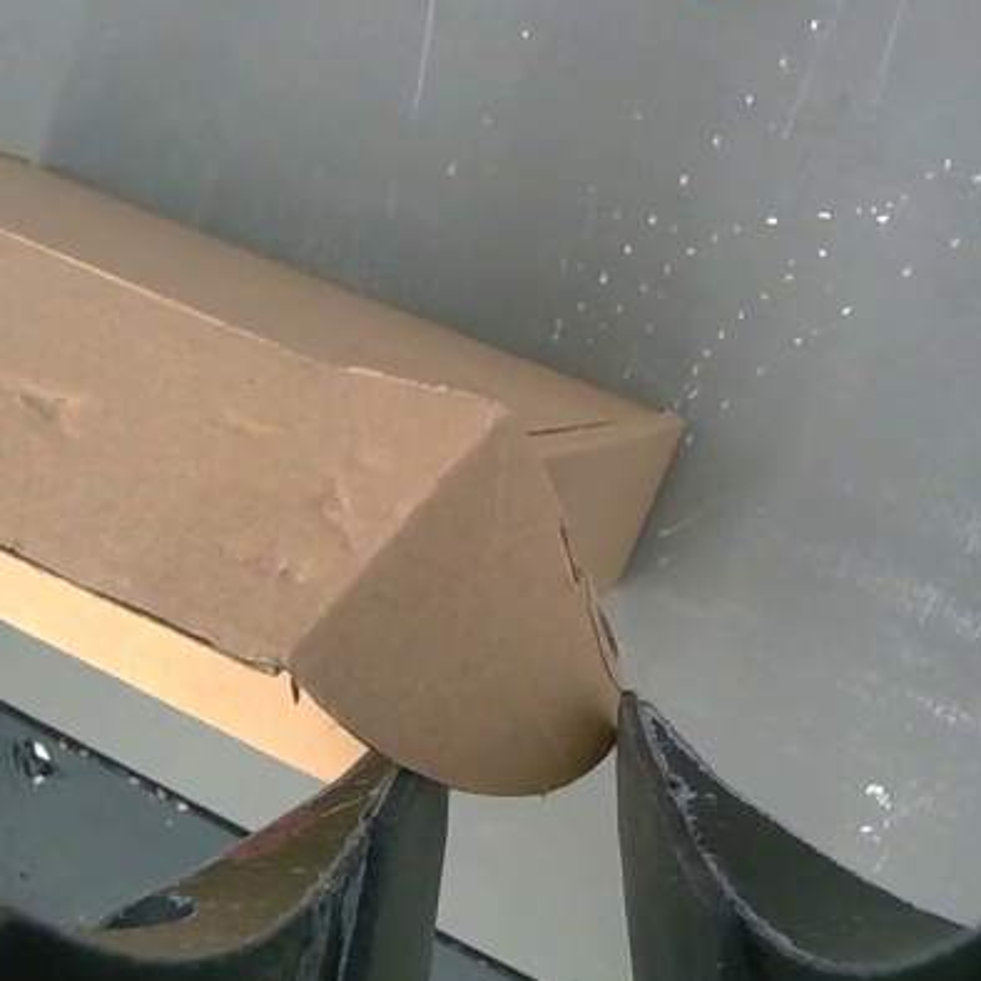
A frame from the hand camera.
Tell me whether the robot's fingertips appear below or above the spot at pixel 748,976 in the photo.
above
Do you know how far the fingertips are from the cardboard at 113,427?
around 7.2 centimetres
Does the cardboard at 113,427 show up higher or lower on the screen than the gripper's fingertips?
higher
